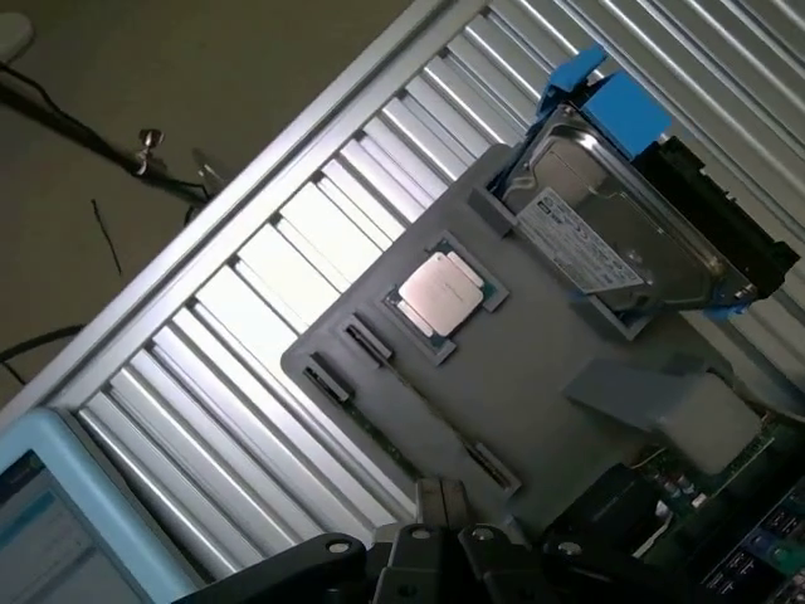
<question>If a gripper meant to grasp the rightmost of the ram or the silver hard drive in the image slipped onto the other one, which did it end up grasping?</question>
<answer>the ram</answer>
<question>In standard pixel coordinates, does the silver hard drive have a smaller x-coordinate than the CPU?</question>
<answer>no</answer>
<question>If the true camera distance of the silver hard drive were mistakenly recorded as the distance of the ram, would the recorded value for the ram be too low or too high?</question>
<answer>too low</answer>
